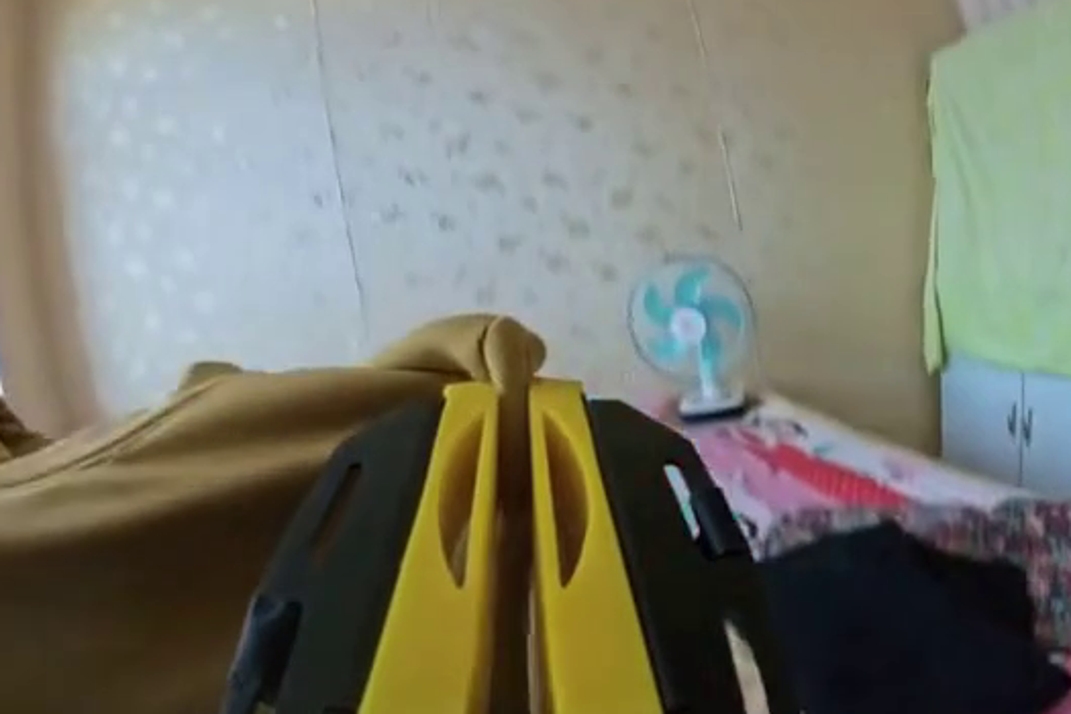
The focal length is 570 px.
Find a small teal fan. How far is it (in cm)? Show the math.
Position in the image: (690, 315)
Opposite edges: (633, 338), (751, 338)
Apparent size = 751 - 633 = 118 px
Real size ≈ 30.9 cm
Distance from the camera = focal length · real size / apparent size = 570 · 30.9 / 118 = 149.3 cm
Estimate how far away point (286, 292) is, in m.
1.589
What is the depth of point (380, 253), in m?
1.575
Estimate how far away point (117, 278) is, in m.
1.567
